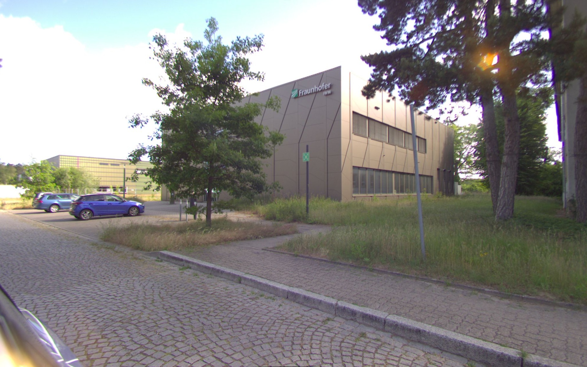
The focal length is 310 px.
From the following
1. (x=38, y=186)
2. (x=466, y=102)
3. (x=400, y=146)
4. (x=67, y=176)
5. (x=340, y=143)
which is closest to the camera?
(x=466, y=102)

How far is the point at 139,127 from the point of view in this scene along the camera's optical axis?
9.30 meters

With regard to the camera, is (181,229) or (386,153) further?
(386,153)

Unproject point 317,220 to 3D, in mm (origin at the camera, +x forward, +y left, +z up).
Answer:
(13556, -1261, -1639)

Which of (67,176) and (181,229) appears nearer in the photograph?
(181,229)

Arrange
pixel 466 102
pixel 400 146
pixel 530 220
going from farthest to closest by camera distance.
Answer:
1. pixel 400 146
2. pixel 530 220
3. pixel 466 102

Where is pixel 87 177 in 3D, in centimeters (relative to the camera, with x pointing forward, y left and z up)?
(6758, 4462, 105)

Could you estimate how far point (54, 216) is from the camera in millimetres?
21396

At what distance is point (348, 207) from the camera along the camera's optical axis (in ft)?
58.4

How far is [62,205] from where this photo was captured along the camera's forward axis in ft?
80.1

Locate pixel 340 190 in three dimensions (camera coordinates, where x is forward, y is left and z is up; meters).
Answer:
(21.40, -3.62, -0.58)

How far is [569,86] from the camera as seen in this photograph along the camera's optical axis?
6.56m

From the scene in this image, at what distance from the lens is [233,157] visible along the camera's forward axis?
370 inches

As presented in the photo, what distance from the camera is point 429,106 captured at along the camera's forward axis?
29.2 ft

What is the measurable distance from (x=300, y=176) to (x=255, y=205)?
4848 millimetres

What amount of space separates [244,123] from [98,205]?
12.7m

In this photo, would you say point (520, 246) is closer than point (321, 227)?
Yes

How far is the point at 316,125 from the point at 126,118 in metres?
15.6

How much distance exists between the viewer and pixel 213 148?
26.9 feet

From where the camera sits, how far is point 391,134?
28372 mm

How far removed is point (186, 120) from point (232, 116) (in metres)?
1.87

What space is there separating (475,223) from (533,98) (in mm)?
4626

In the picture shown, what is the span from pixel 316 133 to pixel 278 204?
26.5 feet
